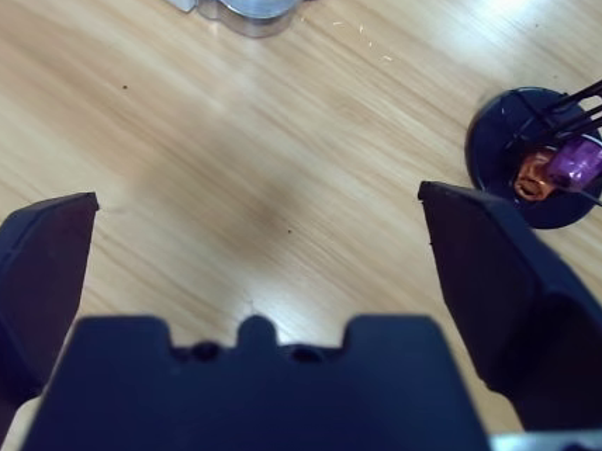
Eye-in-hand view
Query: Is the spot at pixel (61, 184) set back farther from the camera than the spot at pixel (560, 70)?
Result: No.
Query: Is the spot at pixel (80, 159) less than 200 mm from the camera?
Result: No.
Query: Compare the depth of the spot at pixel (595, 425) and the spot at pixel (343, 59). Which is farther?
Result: Farther: the spot at pixel (343, 59)
